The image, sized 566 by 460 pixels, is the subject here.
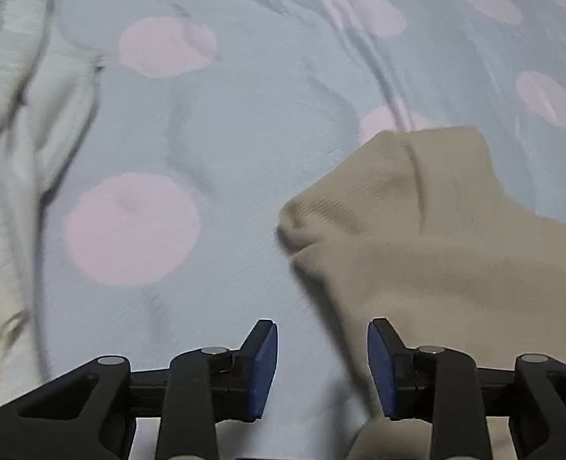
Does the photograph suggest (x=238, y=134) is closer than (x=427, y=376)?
No

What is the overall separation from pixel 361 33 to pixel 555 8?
0.972 ft

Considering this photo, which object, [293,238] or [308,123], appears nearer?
[293,238]

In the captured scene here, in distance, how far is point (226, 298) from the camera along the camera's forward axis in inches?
8.49

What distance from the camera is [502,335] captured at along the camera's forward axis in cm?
20.3

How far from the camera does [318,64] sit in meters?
0.307

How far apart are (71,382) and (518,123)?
0.332 meters

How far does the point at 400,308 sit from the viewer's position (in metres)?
0.203

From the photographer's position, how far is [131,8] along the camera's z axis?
317 mm

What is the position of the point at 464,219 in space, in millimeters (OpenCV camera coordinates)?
(95, -5, 236)

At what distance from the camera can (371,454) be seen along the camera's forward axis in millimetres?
173

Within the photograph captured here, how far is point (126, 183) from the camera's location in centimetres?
23.9

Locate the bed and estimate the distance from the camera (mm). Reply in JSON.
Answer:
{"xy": [260, 62], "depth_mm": 301}

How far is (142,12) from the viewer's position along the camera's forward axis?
31.5cm

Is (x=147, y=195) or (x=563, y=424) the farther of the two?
(x=147, y=195)

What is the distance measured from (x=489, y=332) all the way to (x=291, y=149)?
14.5cm

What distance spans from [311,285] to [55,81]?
18.3cm

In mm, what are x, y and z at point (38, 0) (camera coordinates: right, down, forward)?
(-179, -161, 277)
